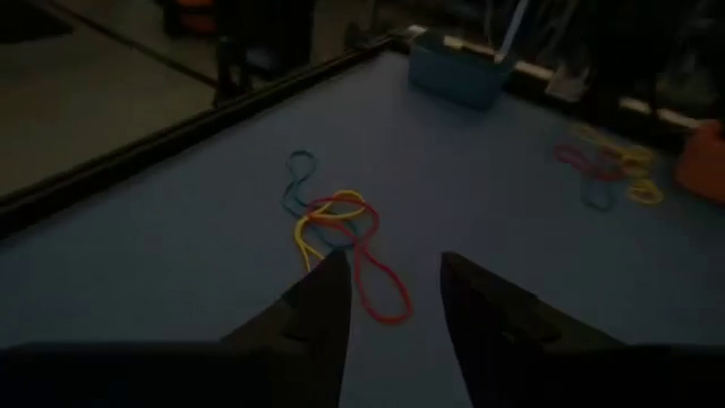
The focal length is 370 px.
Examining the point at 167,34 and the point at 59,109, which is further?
the point at 167,34

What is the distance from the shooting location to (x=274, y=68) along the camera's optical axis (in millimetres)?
2302

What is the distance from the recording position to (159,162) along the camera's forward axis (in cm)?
36.2

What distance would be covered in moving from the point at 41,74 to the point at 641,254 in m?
2.716

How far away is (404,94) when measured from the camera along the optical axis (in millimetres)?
551

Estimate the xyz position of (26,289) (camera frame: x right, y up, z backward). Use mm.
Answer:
(-231, -56, -248)

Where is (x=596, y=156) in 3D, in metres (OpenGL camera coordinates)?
(0.314, 0.069, -0.494)

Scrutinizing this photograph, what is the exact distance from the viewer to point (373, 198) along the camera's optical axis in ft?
1.204

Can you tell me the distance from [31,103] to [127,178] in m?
2.064

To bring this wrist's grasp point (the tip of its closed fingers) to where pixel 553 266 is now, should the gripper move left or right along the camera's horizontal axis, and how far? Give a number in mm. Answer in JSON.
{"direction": "right", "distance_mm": 162}

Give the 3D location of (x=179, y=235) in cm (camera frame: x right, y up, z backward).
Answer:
(-15.3, -2.3, -30.0)

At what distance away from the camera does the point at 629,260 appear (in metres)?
0.354

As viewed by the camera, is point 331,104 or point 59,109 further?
point 59,109

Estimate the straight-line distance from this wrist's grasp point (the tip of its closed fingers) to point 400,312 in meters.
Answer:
0.179

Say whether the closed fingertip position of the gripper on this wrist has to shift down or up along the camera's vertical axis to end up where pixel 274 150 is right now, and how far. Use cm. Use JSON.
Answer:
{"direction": "up", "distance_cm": 8.2}

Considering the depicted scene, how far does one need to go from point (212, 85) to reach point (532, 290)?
88.68 inches

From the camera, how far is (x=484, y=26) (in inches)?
112.91

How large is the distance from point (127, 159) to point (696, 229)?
601mm

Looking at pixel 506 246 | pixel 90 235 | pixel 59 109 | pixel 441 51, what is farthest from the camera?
pixel 59 109

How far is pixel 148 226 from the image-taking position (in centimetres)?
30.3

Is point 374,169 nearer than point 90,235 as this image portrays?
No

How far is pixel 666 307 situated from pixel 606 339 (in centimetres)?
34.6

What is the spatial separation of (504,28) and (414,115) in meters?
2.765

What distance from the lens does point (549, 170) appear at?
453mm

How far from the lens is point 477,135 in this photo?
0.491 metres

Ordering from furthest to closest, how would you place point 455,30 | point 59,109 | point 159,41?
point 455,30
point 159,41
point 59,109

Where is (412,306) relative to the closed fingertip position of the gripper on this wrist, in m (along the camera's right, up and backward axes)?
(0.026, -0.057, -0.173)
